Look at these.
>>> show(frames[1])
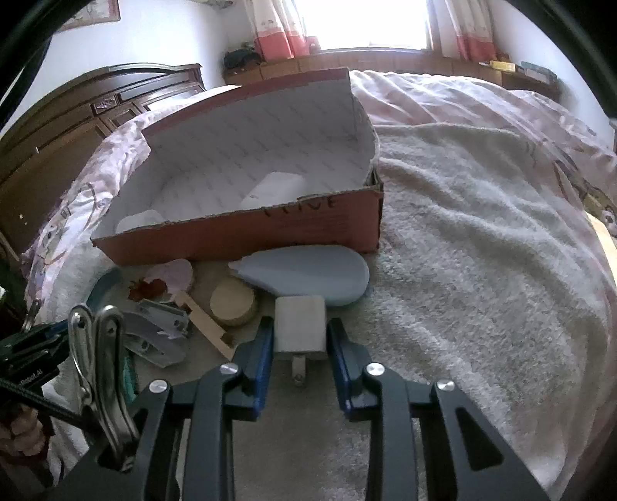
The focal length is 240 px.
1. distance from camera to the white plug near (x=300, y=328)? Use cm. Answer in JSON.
{"answer_cm": 11}
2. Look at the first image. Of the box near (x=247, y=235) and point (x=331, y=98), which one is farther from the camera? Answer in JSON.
{"answer": "point (x=331, y=98)"}
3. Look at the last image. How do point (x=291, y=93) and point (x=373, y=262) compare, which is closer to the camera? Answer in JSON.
{"answer": "point (x=373, y=262)"}
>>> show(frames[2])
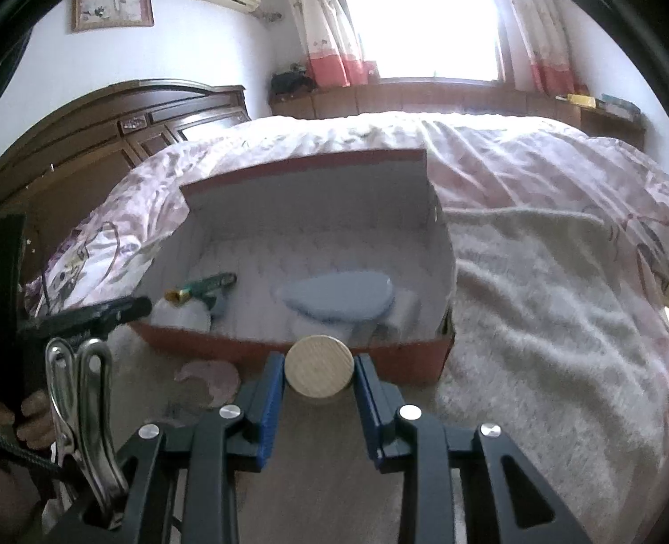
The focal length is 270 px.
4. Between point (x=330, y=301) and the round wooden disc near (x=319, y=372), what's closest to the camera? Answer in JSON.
{"answer": "round wooden disc near (x=319, y=372)"}
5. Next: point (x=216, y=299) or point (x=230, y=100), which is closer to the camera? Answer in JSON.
{"answer": "point (x=216, y=299)"}
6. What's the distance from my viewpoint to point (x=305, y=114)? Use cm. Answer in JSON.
{"answer_cm": 215}
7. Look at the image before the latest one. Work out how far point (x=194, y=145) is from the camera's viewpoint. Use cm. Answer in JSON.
{"answer_cm": 26}
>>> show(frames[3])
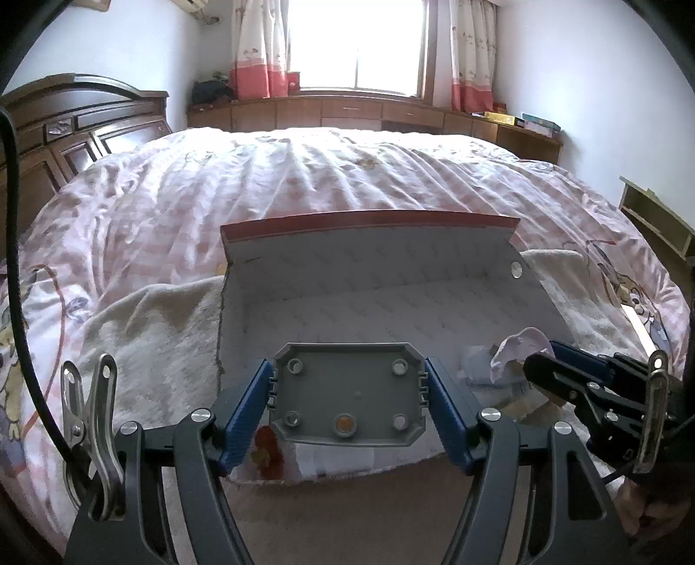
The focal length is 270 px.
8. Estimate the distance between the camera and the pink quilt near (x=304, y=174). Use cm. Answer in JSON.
{"answer_cm": 41}
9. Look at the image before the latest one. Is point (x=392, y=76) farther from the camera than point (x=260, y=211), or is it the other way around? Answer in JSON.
{"answer": "point (x=392, y=76)"}
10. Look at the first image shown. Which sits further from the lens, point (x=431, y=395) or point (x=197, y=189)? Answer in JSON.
{"answer": "point (x=197, y=189)"}
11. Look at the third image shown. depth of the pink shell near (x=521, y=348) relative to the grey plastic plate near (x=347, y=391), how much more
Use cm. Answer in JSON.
{"answer_cm": 3}
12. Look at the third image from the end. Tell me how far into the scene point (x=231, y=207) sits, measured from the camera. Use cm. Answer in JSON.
{"answer_cm": 21}
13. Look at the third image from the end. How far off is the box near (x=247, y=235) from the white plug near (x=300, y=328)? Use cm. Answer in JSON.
{"answer_cm": 7}
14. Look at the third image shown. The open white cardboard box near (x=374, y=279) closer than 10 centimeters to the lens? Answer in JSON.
{"answer": false}
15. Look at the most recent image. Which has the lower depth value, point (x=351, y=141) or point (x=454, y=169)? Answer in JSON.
{"answer": "point (x=454, y=169)"}
